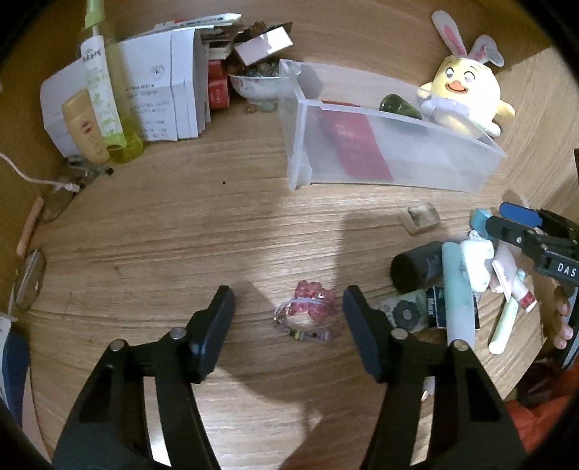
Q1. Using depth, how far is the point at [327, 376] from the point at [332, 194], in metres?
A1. 0.138

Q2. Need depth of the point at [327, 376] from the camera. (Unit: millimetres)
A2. 102

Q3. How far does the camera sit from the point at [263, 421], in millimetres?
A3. 85

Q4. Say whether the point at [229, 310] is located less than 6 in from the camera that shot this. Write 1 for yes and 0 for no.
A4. 1

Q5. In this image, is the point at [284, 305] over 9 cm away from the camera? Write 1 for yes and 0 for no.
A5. 1

